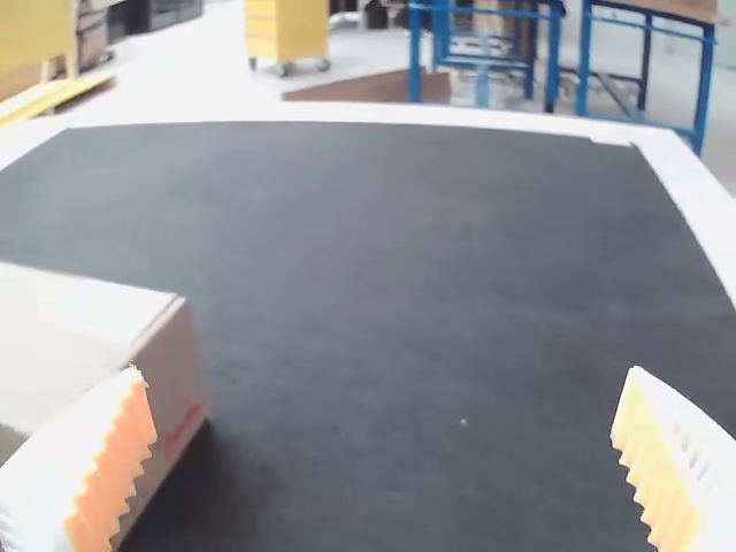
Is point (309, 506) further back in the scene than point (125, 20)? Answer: no
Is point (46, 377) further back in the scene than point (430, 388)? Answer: no
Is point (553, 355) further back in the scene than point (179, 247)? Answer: no
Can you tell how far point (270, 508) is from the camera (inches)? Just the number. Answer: 12.7
